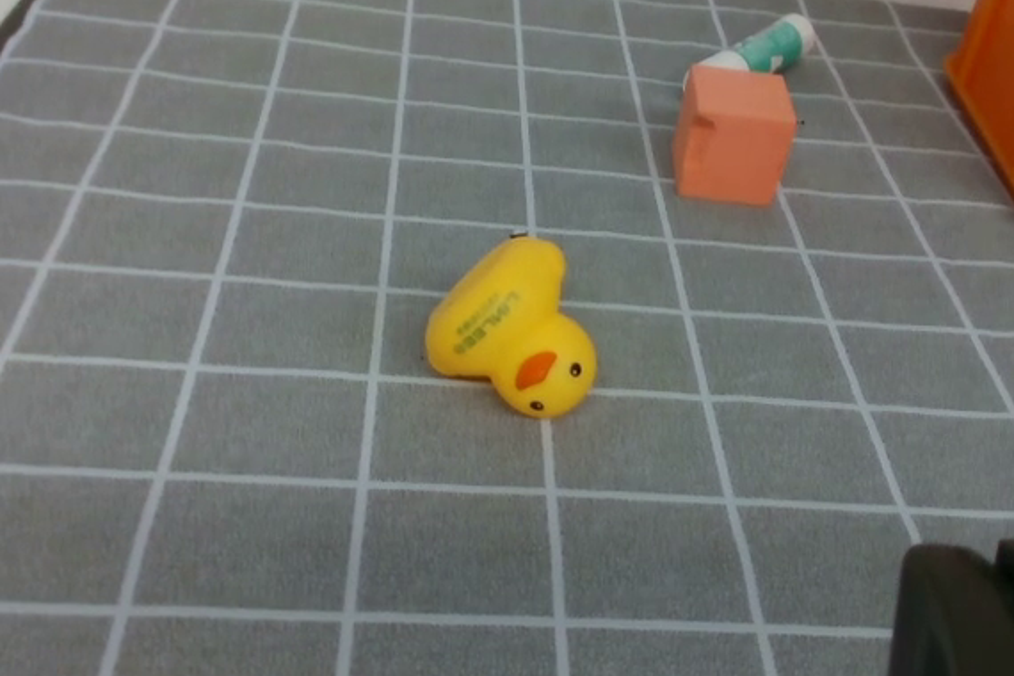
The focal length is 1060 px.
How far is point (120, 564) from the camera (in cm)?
25.4
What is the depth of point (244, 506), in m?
0.271
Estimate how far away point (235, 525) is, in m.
0.266
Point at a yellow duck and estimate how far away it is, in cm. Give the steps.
Position in the image: (500, 328)
Edges: (454, 288), (595, 355)
Apparent size = sqrt((595 - 454)^2 + (355 - 288)^2) = 156 px
Physical size ≈ 4.5 cm
Depth = focal length * physical size / apparent size = 1060 * 4.5 / 156 = 30.6 cm
